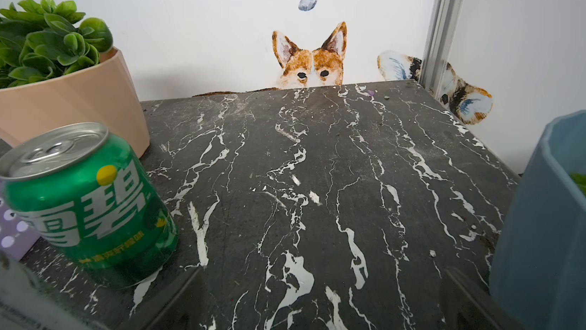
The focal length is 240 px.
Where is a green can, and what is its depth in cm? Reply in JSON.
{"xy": [79, 189], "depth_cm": 14.0}
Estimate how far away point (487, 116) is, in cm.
38.8
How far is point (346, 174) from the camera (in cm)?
28.8
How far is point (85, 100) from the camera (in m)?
0.243
